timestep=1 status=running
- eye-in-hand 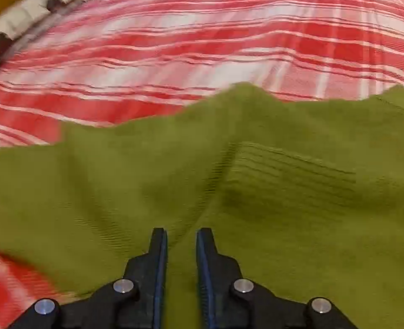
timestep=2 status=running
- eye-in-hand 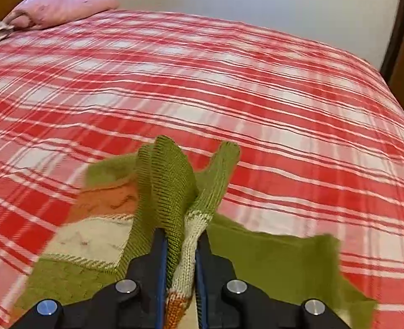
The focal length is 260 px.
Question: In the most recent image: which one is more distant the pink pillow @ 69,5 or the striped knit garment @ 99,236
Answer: The pink pillow.

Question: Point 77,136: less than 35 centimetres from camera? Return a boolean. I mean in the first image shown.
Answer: True

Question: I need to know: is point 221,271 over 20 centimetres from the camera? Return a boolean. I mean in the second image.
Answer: False

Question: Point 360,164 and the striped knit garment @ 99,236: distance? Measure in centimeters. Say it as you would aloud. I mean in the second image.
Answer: Thirty-nine centimetres.

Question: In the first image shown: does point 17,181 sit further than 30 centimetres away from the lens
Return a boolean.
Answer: False

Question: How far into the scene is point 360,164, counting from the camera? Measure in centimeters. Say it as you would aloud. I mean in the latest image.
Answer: Thirty-six centimetres.

